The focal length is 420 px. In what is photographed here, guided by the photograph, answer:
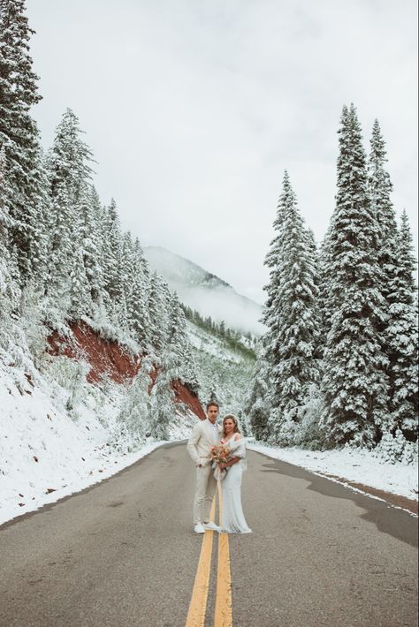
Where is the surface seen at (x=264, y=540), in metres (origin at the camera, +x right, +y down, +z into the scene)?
(0.83, 3.43, 6.39)

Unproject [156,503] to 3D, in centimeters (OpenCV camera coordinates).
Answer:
(-116, 414, 923)

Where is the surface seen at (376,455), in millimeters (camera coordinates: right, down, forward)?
(6628, 5643, 16875)

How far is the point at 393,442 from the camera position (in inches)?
624

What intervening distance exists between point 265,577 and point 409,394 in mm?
18412

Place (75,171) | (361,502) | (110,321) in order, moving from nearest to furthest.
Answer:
1. (361,502)
2. (75,171)
3. (110,321)

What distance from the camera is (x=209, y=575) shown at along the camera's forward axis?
16.1 ft

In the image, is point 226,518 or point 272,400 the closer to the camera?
point 226,518

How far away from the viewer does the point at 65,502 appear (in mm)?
9016

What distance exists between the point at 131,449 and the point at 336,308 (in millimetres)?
13420

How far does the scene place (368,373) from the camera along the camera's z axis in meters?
20.3

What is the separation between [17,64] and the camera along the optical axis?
1831 cm

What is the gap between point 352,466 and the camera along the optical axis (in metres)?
15.7

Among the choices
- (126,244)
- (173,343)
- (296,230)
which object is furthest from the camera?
(126,244)

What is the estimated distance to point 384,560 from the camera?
214 inches

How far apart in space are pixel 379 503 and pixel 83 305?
33.9m

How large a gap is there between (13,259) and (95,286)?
19504 mm

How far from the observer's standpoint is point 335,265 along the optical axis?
2202cm

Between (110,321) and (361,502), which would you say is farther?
(110,321)

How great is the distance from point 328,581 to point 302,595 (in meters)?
0.52

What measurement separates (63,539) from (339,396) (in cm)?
1617

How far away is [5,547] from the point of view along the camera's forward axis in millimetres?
5793
